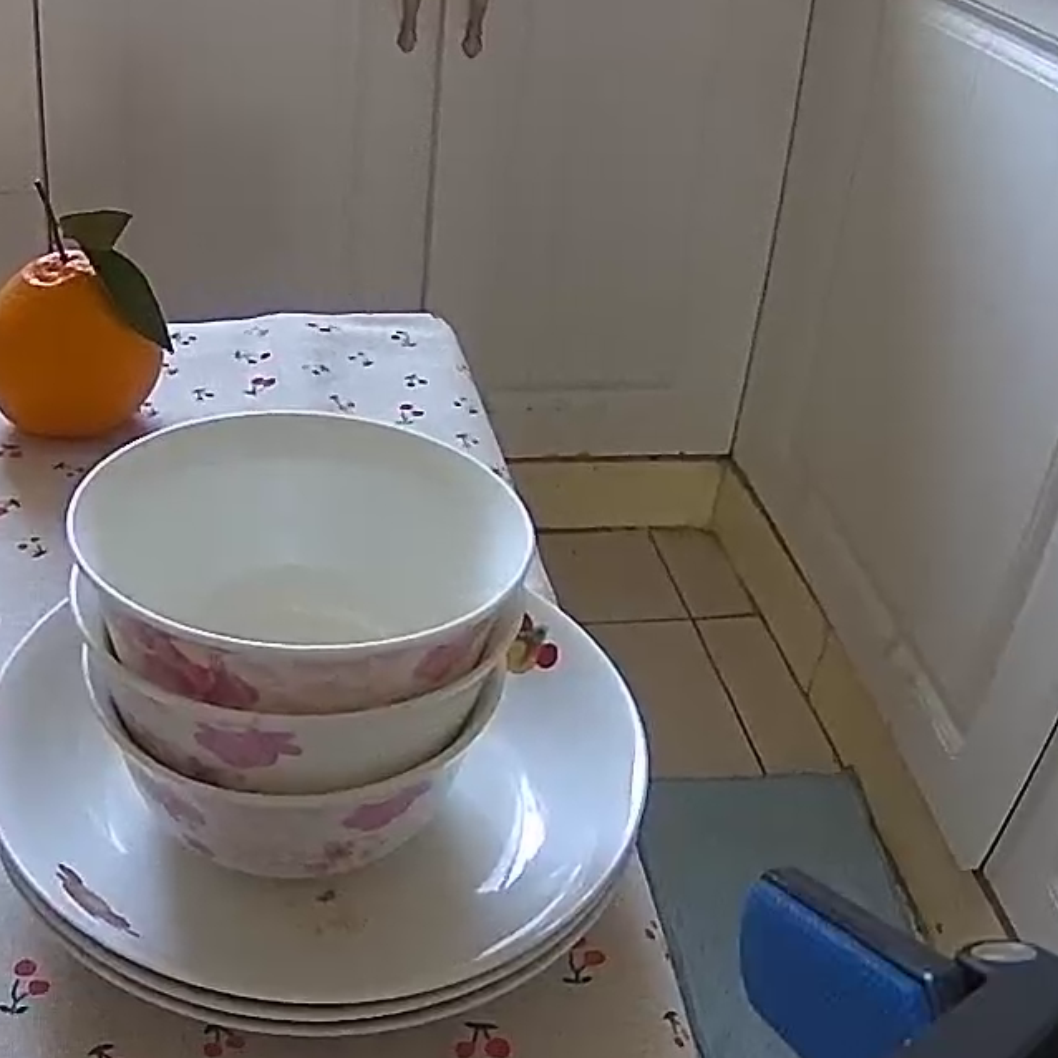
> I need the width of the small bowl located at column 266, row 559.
about 11.4 centimetres
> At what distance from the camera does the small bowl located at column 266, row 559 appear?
about 34.1 centimetres
